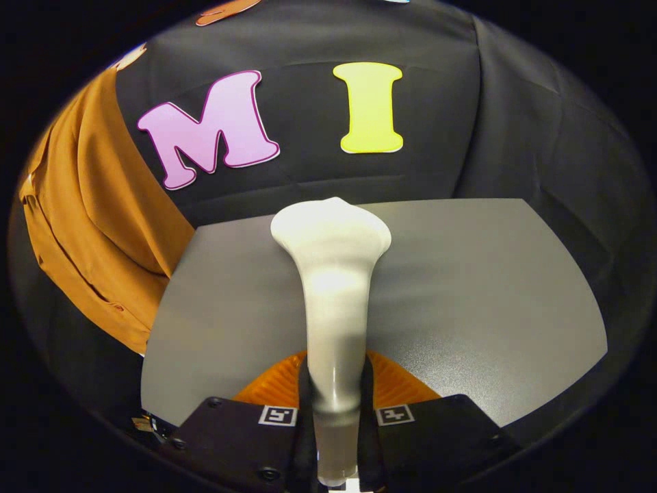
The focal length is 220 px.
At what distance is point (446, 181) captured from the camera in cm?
64.8

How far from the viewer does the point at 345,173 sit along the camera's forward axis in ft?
1.947

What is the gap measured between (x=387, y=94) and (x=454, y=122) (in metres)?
0.229

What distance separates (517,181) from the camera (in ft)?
1.506

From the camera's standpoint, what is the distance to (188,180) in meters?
0.553

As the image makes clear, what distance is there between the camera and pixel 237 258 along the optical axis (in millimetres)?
242

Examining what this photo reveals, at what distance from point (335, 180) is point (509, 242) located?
19.58 inches

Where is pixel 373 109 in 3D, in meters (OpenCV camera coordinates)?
(0.105, -0.390, 0.449)

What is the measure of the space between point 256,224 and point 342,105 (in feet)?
1.329

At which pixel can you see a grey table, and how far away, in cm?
(478, 294), 16.2 cm

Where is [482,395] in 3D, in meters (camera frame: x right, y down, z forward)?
(0.113, 0.125, 0.097)

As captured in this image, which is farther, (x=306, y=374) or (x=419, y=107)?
(x=419, y=107)

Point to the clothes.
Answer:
[94,205]

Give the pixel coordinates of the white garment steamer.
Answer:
(334,274)

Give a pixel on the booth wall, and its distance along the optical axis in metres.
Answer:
[478, 123], 0.453 metres

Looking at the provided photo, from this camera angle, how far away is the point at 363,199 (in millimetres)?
671

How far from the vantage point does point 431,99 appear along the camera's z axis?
0.422 meters

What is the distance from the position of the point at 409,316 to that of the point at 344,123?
1.707 feet

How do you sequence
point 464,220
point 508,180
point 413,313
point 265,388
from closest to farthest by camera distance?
point 265,388 < point 413,313 < point 464,220 < point 508,180

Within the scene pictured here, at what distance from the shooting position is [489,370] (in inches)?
4.36

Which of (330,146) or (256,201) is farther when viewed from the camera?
(256,201)
